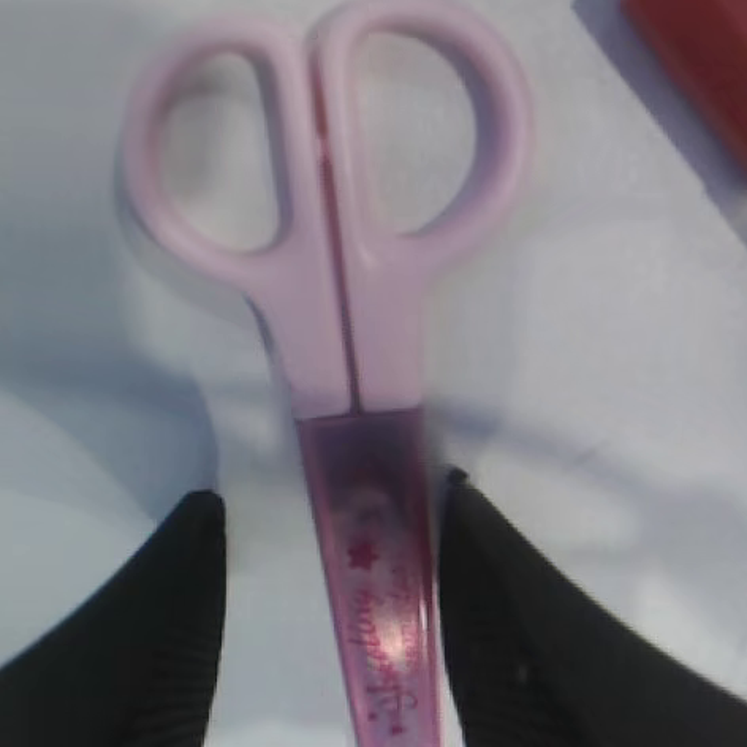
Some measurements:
[request] Before grasping the pink scissors, what lateral and vertical alignment move is needed (centimetres)?
[reply] right: 0.0 cm and up: 4.0 cm
[request] how much further does the gripper need to advance to be level with the pink scissors
In centimetres, please.
[reply] around 0.6 cm
